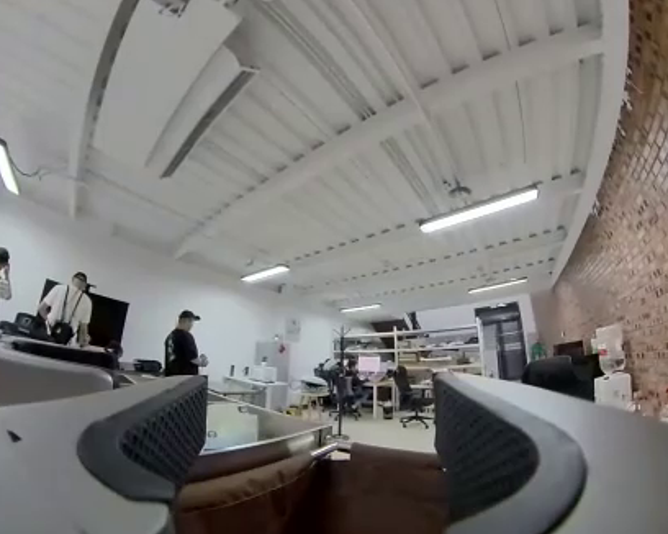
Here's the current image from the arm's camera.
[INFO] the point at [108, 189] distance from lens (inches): 94.3
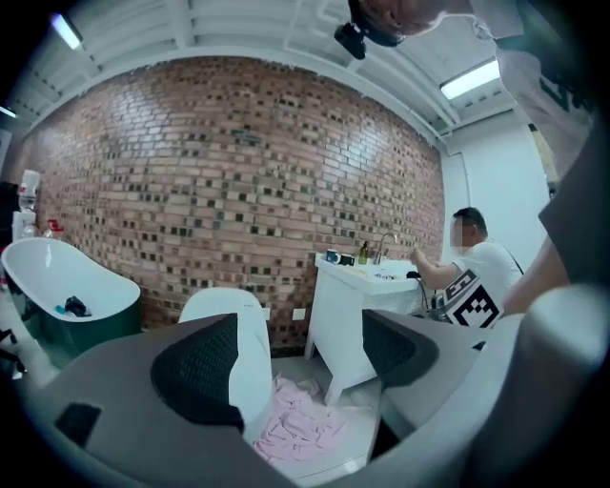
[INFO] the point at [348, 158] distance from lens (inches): 39.5
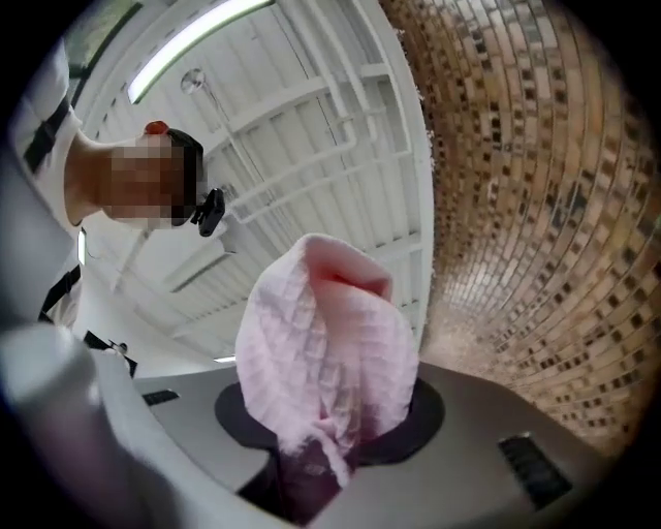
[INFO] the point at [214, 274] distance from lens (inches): 76.6
